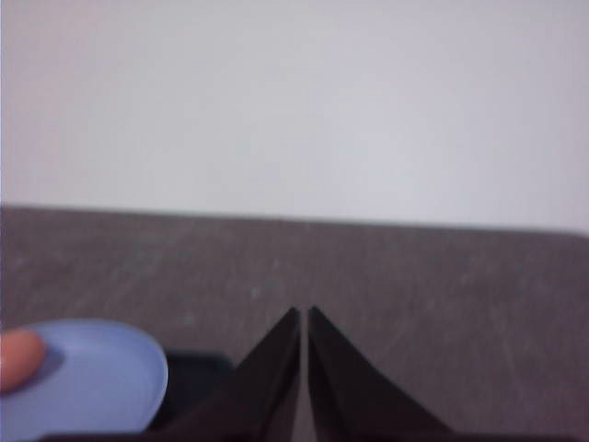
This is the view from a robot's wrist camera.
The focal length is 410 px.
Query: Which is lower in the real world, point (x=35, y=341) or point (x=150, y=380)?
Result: point (x=150, y=380)
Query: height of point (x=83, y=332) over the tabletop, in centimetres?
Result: 2.5
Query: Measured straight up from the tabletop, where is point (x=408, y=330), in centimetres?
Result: 0.0
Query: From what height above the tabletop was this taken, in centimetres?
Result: 26.4
